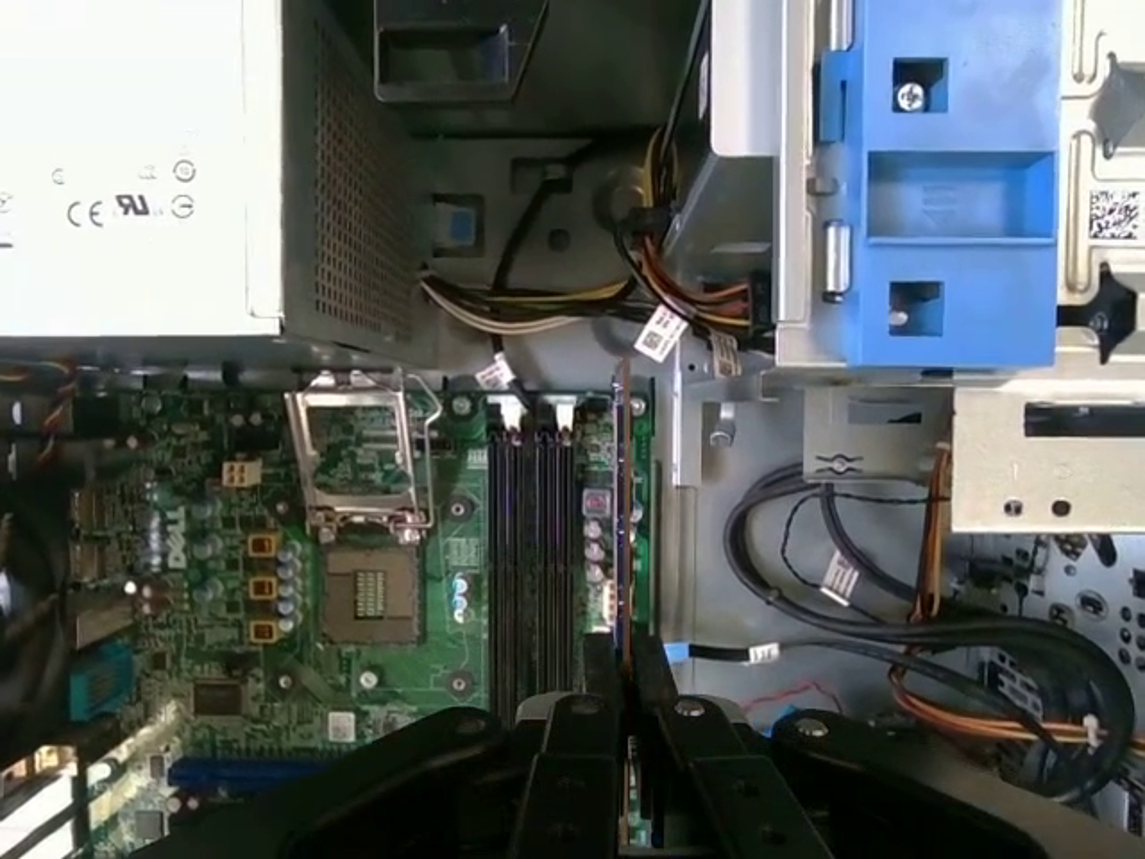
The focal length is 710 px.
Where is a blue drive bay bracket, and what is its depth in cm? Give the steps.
Location: (938, 178)
Opposite edges: (836, 181), (1056, 186)
Apparent size = √((1056 − 836)² + (186 − 181)²) = 220 px
Actual size ≈ 4.2 cm
Distance = focal length × actual size ÷ apparent size = 710 × 4.2 ÷ 220 = 13.6 cm
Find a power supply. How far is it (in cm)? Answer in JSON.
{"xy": [135, 161], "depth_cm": 15.1}
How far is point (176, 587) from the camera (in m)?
0.301
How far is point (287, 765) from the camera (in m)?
0.301
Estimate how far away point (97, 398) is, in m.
0.286
